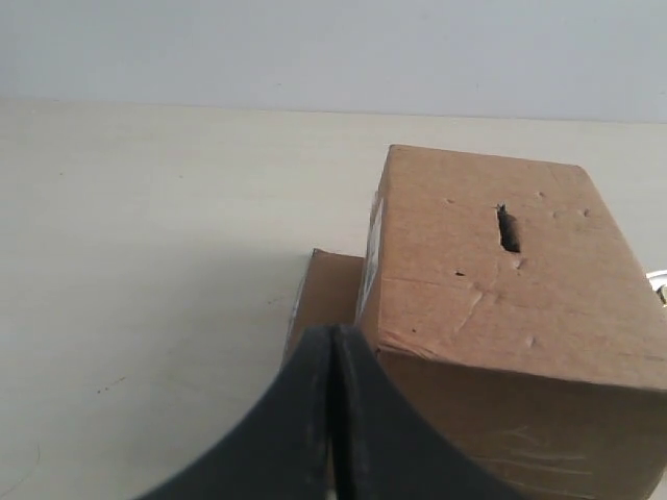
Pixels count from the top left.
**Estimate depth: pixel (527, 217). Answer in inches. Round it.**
12

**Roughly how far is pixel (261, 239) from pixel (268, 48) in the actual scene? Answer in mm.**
286

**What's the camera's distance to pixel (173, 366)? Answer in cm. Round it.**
33

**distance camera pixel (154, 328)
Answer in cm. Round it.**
35

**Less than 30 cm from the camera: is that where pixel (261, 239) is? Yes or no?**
No.

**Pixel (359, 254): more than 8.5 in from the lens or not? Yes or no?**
Yes.

